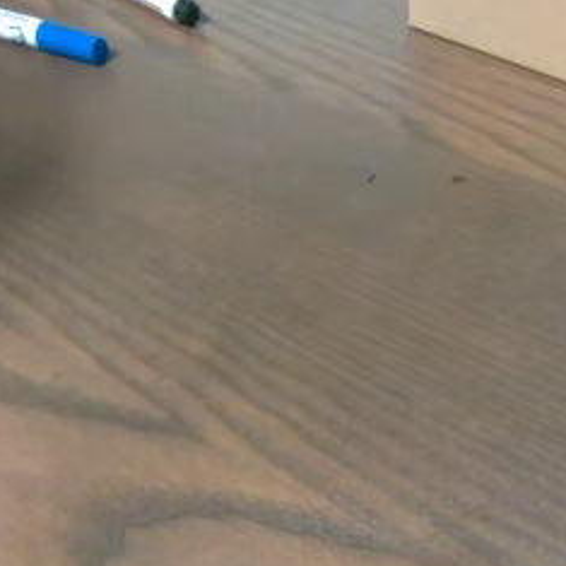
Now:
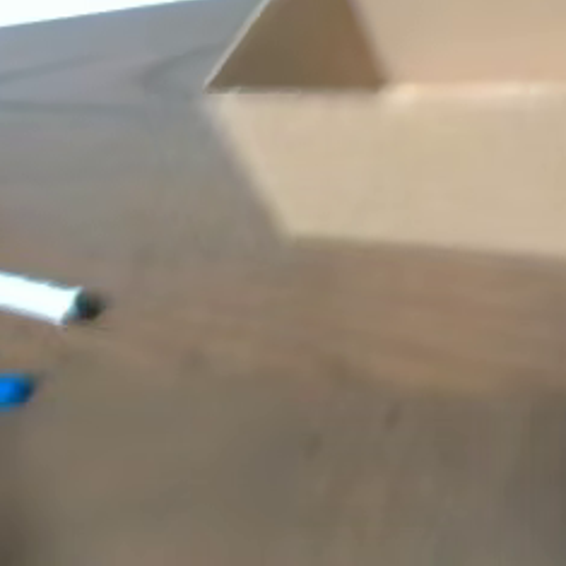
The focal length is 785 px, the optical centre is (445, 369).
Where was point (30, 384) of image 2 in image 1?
[111, 50]
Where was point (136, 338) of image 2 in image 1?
[229, 51]
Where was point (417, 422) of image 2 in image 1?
[480, 190]
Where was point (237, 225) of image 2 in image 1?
[361, 2]
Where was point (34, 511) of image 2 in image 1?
[74, 145]
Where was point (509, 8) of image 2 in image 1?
out of view
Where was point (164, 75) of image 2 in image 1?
out of view
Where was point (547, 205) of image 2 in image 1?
out of view
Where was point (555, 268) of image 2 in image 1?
out of view
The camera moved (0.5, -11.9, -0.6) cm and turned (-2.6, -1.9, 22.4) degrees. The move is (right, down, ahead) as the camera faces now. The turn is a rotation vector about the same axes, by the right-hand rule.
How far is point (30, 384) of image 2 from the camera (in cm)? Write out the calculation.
In image 1: (111, 50)
Lens distortion: small
Without the rotation = (111, 50) rotated by (2.6, 1.9, -22.4) degrees = (33, 162)
Shift in y = 162 - 384 = -222 px
Pixels from centre = 162 - 369 = -207 px
Depth = (focal length * move down - pixels from centre * move ahead) / shift = (785 * (-11.9) - (-207) * (-0.6)) / (-222) = (-9341.5 - 124.2) / (-222) = -9465.7 / (-222) = 42.6 cm
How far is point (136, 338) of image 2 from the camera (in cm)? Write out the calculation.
In image 1: (229, 51)
Lens distortion: small
Without the rotation = (229, 51) rotated by (2.6, 1.9, -22.4) degrees = (141, 116)
Shift in y = 116 - 338 = -222 px
Pixels from centre = 116 - 369 = -253 px
Depth = (focal length * move down - pixels from centre * move ahead) / shift = (785 * (-11.9) - (-253) * (-0.6)) / (-222) = (-9341.5 - 151.8) / (-222) = -9493.3 / (-222) = 42.8 cm
